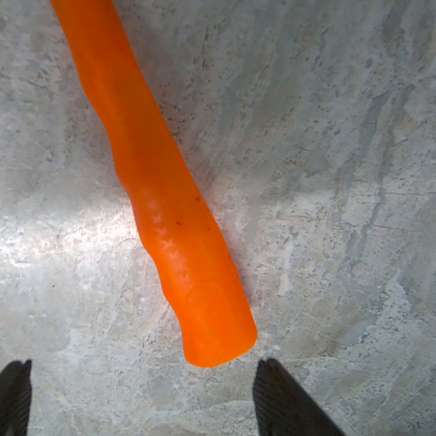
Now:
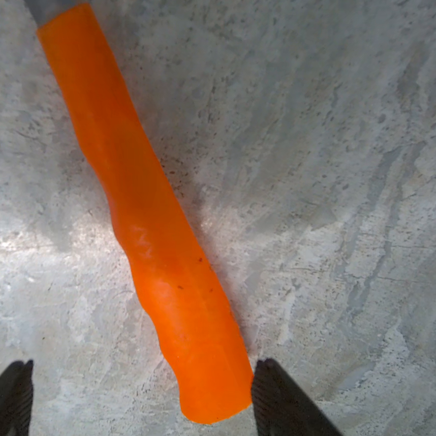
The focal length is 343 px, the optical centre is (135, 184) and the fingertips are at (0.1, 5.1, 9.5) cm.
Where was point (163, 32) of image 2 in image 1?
out of view
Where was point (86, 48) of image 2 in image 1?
out of view
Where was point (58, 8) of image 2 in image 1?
out of view
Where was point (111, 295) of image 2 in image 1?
[116, 242]
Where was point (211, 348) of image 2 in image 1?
[212, 289]
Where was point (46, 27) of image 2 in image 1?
out of view
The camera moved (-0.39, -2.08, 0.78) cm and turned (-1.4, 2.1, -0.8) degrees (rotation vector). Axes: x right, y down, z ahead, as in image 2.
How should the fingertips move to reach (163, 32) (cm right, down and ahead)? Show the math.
Match in image 1: out of view, so can't triangulate
Depth by eye ≈ 9.8 cm
Right of the camera ≈ 0.8 cm
Down from the camera ≈ -4.1 cm
From the fingertips = (right, down, depth) - fingertips = (0.8, -4.1, 9.8) - (0.1, 5.1, 9.5) = (0.7, -9.2, 0.3) cm
Between the fingers? no
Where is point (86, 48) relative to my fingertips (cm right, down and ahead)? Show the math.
Match in image 1: out of view, so can't triangulate
Depth by eye ≈ 8.9 cm
Right of the camera ≈ -1.3 cm
Down from the camera ≈ -3.3 cm
From the fingertips = (right, down, depth) - fingertips = (-1.3, -3.3, 8.9) - (0.1, 5.1, 9.5) = (-1.4, -8.4, -0.6) cm
Between the fingers? no
